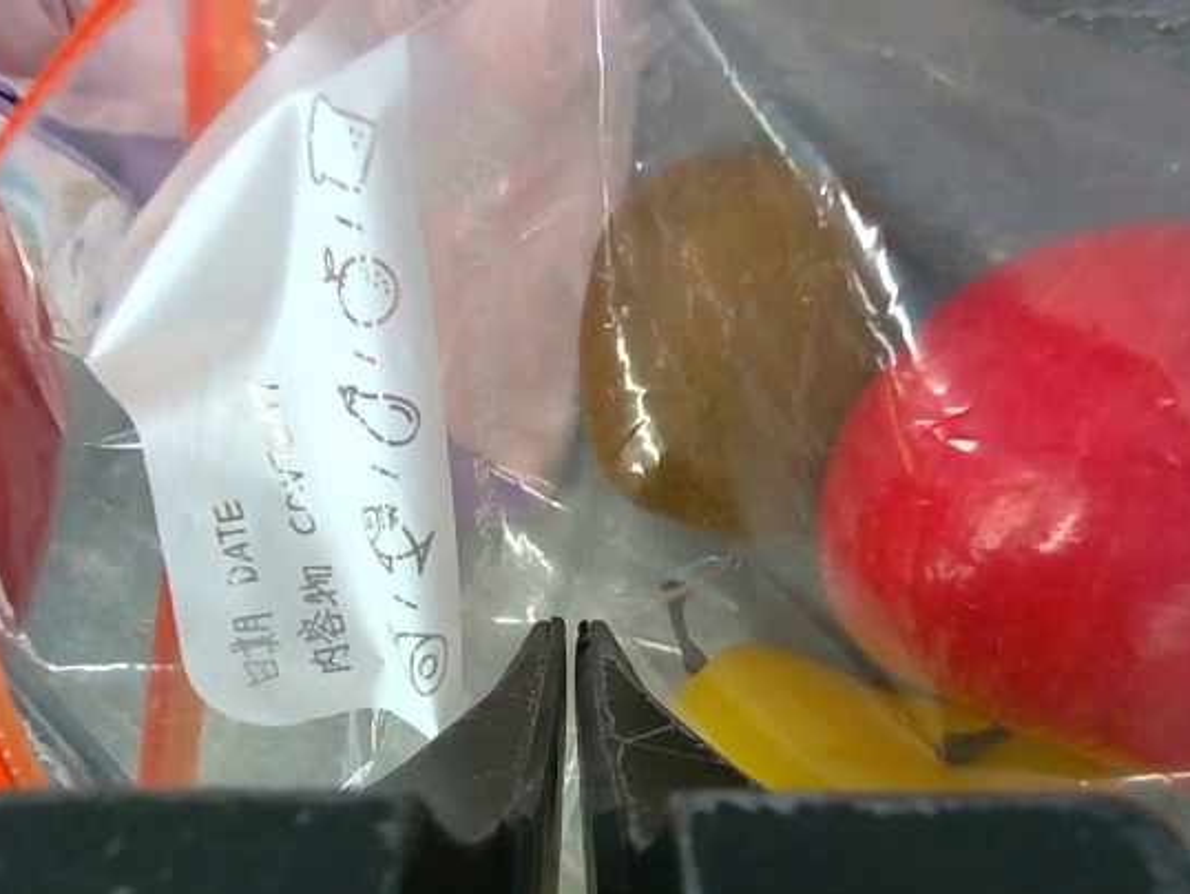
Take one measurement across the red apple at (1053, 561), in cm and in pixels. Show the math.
Real size ≈ 6.2 cm
Opposite edges: (1053, 246), (1053, 737)
Apparent size = 737 - 246 = 491 px
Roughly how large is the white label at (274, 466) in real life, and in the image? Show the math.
Real size ≈ 8.5 cm
Opposite edges: (241, 134), (300, 722)
Apparent size = √((300 - 241)² + (722 - 134)²) = 591 px
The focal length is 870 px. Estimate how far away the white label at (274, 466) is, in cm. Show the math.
Depth = focal length × real size / apparent size = 870 × 8.5 / 591 = 12.5 cm
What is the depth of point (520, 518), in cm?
19.6
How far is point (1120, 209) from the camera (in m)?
0.157
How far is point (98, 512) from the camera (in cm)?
27.9
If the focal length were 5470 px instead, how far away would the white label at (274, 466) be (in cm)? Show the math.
Depth = focal length × real size / apparent size = 5470 × 8.5 / 591 = 78.7 cm
